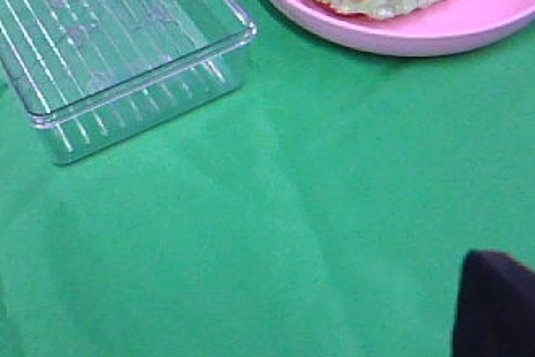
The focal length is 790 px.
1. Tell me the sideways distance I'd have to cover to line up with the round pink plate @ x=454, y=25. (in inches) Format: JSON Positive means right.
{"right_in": 6.2}
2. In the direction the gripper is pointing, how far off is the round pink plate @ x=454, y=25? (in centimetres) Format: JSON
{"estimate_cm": 37.2}
